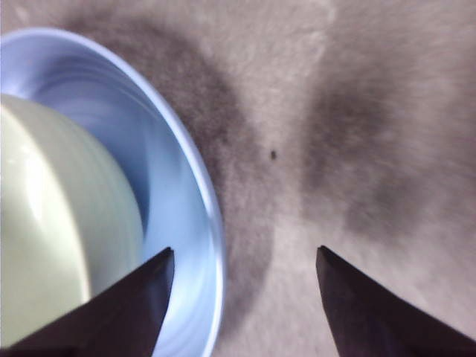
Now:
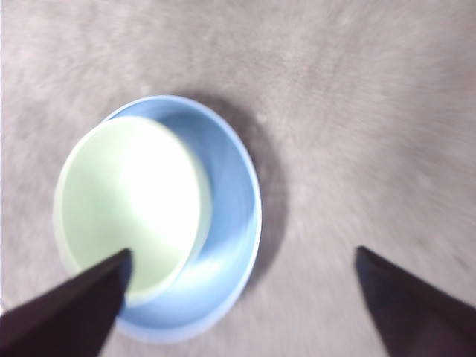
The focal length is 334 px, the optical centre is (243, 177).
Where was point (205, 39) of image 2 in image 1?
out of view
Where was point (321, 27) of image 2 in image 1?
out of view
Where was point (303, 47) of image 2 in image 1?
out of view
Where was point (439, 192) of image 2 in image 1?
[226, 59]
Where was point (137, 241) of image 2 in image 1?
out of view
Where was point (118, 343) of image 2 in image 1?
out of view
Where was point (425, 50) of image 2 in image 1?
out of view
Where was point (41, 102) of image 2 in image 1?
out of view
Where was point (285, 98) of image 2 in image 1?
out of view
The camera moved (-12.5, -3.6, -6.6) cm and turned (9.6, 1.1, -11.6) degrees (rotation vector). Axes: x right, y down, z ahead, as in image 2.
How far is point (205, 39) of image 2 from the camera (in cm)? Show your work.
Match in image 1: out of view, so can't triangulate
Depth ≈ 28.8 cm
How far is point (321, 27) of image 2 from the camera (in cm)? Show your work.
Match in image 1: out of view, so can't triangulate
Depth ≈ 24.6 cm
